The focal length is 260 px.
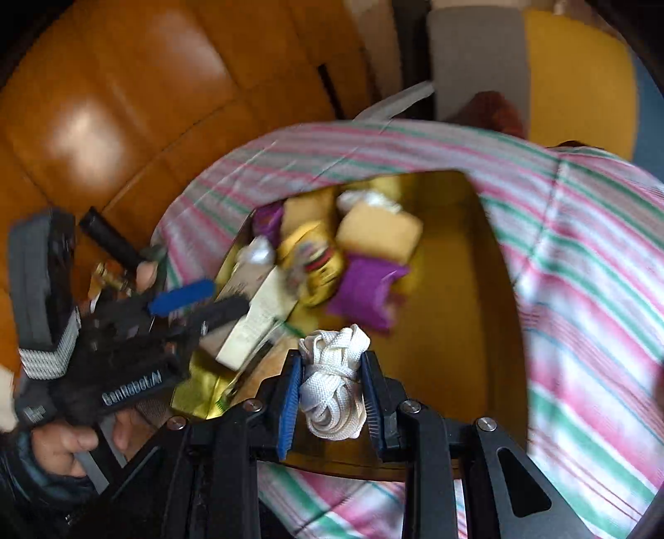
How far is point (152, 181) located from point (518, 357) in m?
1.00

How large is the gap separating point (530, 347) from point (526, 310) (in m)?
0.04

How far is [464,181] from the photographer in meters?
0.23

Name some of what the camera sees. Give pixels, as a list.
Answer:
- glossy orange wooden panels (96, 125)

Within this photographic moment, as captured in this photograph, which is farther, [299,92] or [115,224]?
[299,92]

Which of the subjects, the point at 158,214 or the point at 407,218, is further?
the point at 158,214

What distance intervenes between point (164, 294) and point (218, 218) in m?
0.35

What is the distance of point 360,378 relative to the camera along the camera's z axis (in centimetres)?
11.3

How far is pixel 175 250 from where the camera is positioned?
17.93 inches

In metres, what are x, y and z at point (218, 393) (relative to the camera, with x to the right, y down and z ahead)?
(-0.108, 0.100, 0.216)

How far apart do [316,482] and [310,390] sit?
0.396ft

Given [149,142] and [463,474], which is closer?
[463,474]

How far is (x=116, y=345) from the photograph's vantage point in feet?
0.31

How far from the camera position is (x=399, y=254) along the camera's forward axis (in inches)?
8.29

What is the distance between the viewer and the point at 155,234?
602 millimetres

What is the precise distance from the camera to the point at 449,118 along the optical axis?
0.73 metres

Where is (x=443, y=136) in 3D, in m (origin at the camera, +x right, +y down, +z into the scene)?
(0.204, -0.278, 0.365)

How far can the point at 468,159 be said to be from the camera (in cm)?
31.3
